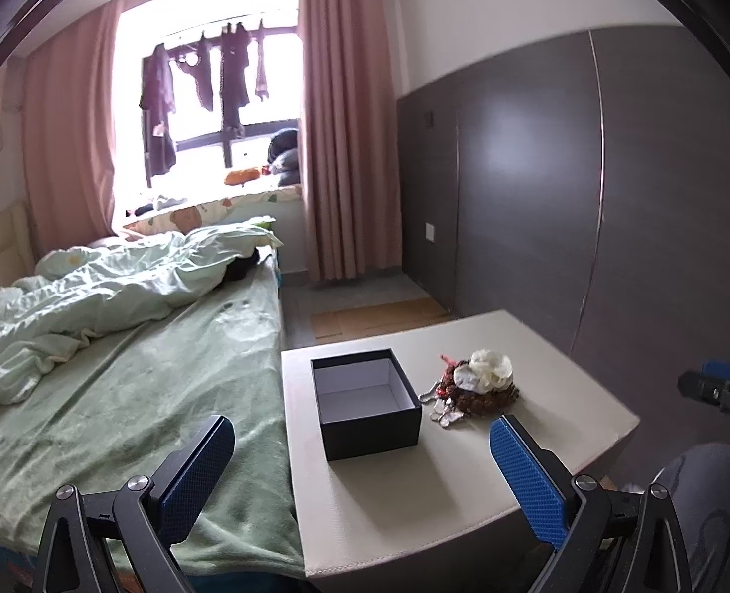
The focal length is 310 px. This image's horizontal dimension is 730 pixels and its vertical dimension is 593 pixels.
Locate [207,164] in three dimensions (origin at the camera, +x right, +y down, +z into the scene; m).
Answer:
(-1.361, -1.196, 2.263)

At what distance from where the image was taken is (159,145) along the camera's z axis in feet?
5.317

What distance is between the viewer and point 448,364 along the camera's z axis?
43.6 cm

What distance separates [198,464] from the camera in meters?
0.072

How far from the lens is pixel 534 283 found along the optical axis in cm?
89.3

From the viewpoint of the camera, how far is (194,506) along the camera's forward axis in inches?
2.50

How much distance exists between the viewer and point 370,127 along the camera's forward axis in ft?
5.261

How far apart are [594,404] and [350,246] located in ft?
5.260

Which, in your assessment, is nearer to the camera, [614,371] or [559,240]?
[614,371]

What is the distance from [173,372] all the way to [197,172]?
2.467 m

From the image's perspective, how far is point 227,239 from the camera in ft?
2.826

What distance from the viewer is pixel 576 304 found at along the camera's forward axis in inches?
28.49

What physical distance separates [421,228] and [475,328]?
124.7cm

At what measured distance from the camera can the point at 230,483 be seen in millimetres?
252

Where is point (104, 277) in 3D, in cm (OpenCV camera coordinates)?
(-95.6, -9.9, 83.0)

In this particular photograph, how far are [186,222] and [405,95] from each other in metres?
1.501

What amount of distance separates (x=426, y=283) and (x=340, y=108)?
112.2 cm

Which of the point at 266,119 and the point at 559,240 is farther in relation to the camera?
the point at 266,119

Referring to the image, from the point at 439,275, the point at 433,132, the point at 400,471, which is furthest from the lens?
the point at 439,275

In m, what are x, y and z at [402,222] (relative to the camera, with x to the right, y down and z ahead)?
(0.241, -0.472, 1.920)

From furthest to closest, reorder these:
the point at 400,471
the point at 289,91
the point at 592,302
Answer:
the point at 289,91
the point at 592,302
the point at 400,471

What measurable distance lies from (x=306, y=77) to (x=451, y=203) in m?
1.065

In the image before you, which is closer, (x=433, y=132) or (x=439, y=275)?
(x=433, y=132)
